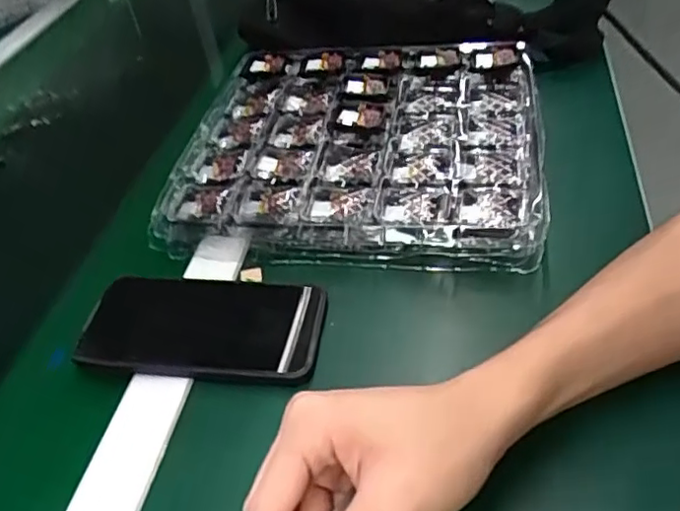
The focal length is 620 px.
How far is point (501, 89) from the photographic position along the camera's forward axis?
53.3 centimetres

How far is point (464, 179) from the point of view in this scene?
1.490 feet

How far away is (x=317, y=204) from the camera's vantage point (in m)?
0.46

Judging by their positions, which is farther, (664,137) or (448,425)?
(664,137)

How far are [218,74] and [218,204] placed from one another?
51.59 inches

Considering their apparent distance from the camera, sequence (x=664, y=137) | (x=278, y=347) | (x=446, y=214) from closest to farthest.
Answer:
1. (x=278, y=347)
2. (x=446, y=214)
3. (x=664, y=137)

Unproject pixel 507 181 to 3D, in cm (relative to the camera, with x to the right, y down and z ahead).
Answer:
(12.2, -5.4, 45.3)

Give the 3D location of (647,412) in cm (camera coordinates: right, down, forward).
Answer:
(17.0, 8.7, 34.1)

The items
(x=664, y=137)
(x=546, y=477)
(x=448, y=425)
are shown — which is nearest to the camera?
(x=448, y=425)

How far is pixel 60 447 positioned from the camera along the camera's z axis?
0.52 meters

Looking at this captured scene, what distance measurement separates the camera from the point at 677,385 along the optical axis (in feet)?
1.14

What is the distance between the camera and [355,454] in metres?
0.28

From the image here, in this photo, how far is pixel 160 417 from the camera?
413 mm

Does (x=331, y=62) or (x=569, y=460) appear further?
(x=331, y=62)

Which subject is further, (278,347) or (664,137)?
(664,137)

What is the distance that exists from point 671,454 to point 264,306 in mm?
254

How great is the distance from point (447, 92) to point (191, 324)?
0.30 m

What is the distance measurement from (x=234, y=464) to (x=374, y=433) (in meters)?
0.18

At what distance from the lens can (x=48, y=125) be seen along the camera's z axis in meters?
0.96

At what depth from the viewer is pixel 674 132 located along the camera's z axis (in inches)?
28.71

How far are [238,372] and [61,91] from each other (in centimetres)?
82.3

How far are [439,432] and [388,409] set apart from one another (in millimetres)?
25

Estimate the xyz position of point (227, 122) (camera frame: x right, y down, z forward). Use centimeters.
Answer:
(-10.5, -12.3, 57.4)
